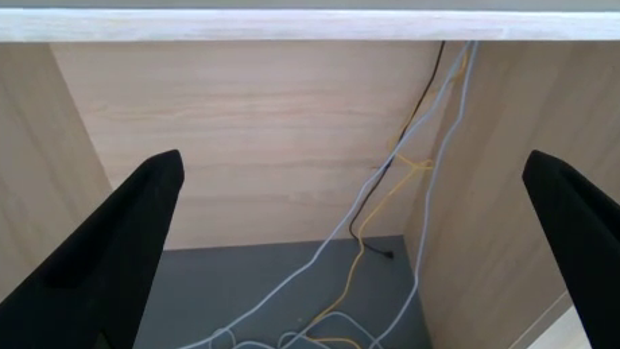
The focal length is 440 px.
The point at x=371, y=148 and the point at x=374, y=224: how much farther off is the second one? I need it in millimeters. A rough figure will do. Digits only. 204
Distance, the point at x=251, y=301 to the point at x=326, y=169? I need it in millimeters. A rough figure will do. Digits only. 395
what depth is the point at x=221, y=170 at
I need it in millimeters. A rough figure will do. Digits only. 1027
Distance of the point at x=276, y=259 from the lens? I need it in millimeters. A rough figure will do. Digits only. 1224
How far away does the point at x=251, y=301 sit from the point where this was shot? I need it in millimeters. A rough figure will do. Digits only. 1149
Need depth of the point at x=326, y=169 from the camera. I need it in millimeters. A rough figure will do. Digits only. 1053
